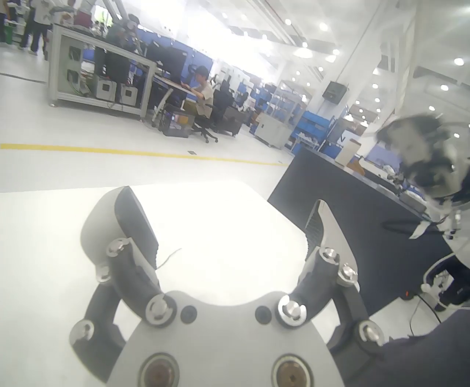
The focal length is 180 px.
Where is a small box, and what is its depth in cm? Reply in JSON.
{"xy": [127, 92], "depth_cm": 254.2}
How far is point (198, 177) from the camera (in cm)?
210.8
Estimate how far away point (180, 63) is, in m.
2.414
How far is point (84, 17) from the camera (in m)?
1.946
